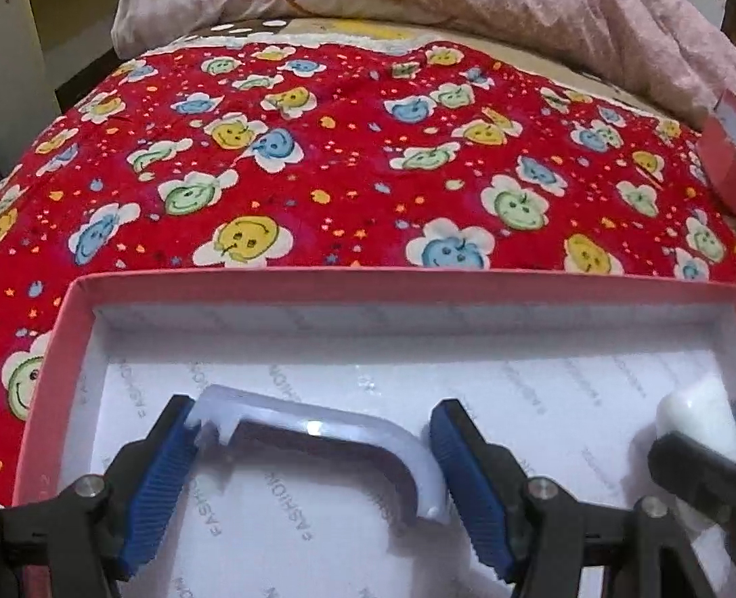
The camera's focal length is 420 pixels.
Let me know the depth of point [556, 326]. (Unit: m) 0.14 m
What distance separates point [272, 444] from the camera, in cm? 11 cm
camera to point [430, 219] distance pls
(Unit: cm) 18 cm
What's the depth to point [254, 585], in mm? 92 mm
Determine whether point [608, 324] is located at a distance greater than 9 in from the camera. No
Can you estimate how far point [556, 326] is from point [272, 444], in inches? 4 in
